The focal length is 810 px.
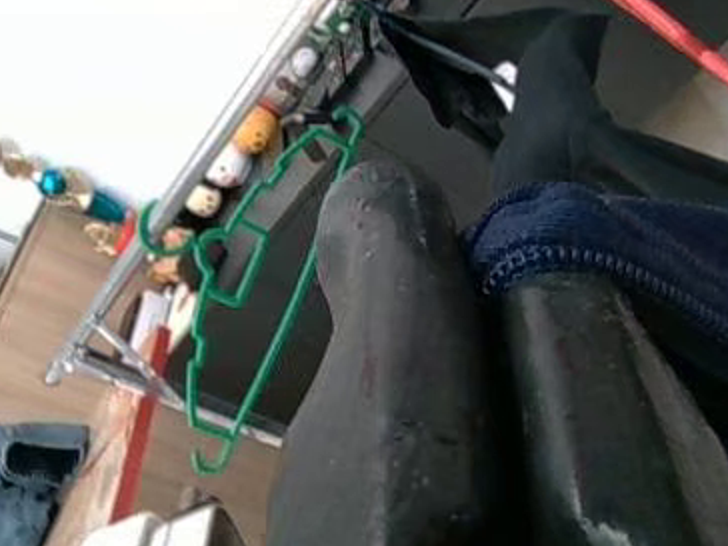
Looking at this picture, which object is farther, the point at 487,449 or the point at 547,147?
the point at 547,147

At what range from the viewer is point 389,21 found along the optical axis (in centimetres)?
54.5

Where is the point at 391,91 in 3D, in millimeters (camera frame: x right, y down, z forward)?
(36, -230, 1024)

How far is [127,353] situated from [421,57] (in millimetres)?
454

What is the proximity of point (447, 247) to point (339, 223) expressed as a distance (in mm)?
17

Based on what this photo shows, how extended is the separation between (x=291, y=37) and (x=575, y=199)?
0.551 m

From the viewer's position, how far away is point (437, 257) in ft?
0.243

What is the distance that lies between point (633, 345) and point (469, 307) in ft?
0.046

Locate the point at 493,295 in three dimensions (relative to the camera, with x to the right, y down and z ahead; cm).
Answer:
(1.2, 0.2, 7.5)

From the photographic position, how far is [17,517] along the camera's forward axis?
1.094 meters

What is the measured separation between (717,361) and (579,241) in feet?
0.097

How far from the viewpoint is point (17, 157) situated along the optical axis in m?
1.645

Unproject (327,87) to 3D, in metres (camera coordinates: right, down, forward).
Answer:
(-0.055, -0.283, 1.239)

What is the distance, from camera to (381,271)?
73 mm

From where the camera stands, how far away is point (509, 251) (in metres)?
0.076

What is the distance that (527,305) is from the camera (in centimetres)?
7.0

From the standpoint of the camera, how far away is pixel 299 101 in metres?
1.407

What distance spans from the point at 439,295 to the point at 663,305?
2.7 cm

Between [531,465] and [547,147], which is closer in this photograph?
[531,465]

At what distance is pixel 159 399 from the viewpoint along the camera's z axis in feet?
2.876
